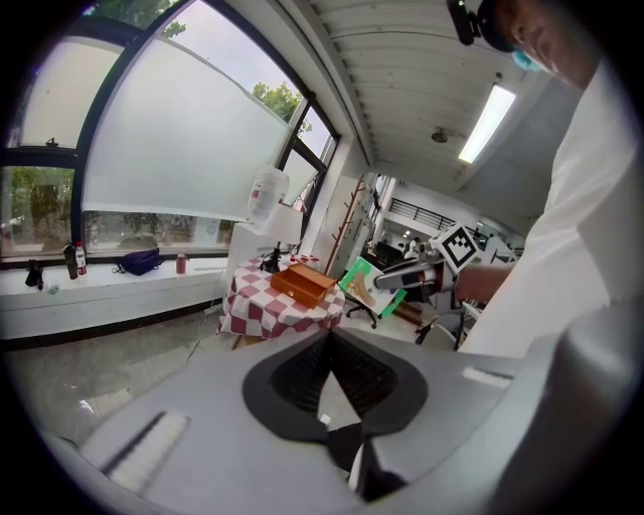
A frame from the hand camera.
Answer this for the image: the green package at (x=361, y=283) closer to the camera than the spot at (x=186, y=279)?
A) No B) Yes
B
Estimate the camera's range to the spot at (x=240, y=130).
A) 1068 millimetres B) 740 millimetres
A
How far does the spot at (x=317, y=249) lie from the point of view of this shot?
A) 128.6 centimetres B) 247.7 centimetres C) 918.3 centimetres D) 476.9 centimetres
B
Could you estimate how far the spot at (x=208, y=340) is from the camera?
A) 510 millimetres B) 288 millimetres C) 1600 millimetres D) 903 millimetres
D
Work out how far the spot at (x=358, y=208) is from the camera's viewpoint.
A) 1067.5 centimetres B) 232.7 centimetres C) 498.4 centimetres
B
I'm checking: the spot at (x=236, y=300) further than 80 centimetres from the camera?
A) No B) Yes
A
